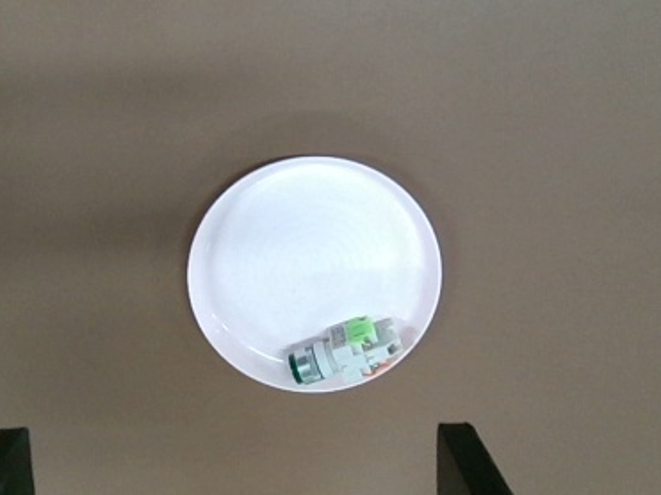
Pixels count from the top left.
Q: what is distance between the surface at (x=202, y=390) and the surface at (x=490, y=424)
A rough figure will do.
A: Around 23 cm, point to point.
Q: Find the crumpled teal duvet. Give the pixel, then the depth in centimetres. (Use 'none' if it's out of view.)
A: none
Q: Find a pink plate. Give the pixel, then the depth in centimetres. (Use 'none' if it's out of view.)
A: (x=301, y=239), 51 cm
